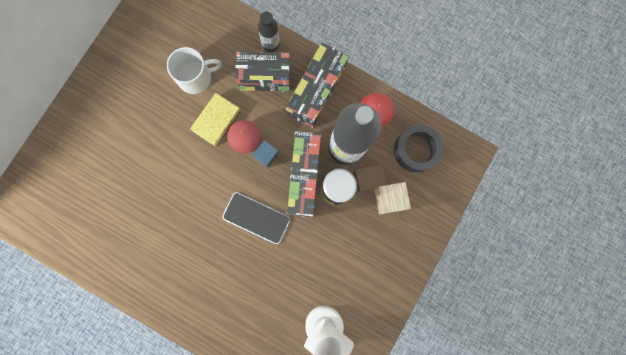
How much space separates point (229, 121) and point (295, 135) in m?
0.181

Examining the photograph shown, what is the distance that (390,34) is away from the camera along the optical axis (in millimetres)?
1836

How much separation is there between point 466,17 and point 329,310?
149.1cm

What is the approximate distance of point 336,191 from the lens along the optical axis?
92.2 centimetres

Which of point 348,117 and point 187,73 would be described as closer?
point 348,117

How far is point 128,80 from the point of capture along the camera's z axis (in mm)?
1050

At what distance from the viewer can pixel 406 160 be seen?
39.31 inches

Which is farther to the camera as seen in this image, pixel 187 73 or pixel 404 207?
pixel 187 73

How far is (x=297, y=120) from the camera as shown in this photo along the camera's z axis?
1.044 metres

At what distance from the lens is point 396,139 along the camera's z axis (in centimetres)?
104.9

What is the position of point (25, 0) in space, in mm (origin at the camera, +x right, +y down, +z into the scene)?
(-562, -345, 821)

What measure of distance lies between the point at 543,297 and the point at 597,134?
73.8 cm

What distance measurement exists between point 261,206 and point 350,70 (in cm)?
41.0

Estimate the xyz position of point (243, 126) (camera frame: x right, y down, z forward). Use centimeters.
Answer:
(-16.2, -11.9, 97.4)

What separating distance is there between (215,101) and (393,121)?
44.3 cm

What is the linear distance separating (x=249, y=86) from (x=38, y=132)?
52.8 centimetres

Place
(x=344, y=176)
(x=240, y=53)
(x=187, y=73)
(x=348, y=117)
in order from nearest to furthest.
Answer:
(x=348, y=117) < (x=344, y=176) < (x=240, y=53) < (x=187, y=73)

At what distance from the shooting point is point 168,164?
1.029 meters

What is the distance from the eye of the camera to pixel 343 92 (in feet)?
3.489

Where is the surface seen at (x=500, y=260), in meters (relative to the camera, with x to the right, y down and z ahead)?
(0.775, 0.343, 1.734)

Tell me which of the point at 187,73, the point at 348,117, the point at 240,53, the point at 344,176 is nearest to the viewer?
the point at 348,117

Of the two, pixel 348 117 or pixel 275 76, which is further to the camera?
pixel 275 76

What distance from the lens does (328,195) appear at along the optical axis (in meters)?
0.923
